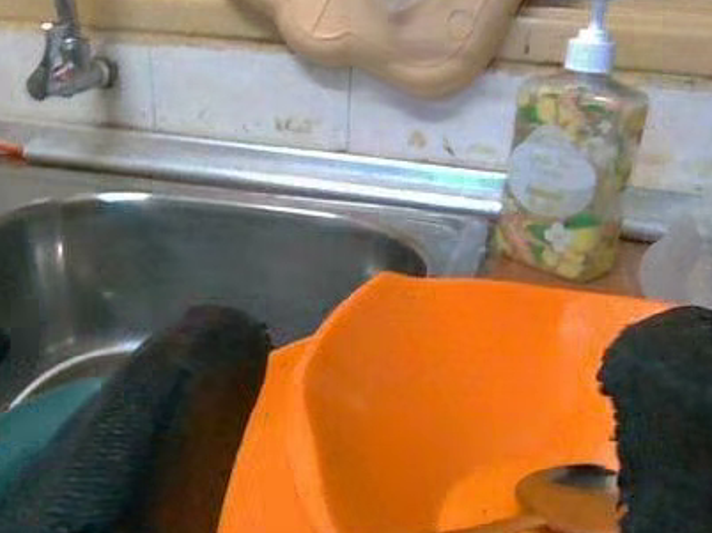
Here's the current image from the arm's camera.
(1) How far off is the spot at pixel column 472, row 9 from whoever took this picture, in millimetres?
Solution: Approximately 533 mm
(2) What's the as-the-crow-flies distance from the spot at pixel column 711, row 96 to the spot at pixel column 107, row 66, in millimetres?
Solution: Approximately 507 mm
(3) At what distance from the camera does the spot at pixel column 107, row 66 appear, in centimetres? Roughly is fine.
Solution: Approximately 65 cm
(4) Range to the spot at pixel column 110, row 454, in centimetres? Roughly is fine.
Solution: Approximately 7 cm
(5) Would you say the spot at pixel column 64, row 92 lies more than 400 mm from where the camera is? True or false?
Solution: True
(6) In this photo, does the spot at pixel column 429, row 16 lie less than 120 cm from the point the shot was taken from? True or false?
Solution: True
